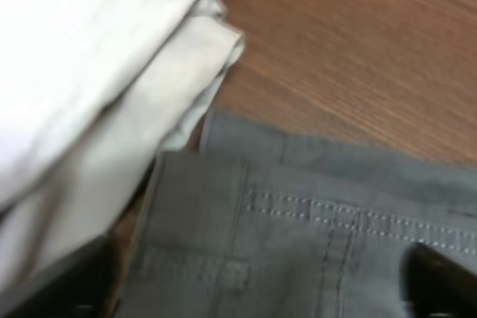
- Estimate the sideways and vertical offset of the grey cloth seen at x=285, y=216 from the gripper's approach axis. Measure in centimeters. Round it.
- 1 cm right, 4 cm down
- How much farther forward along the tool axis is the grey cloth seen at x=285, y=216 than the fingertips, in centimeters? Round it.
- 7 cm
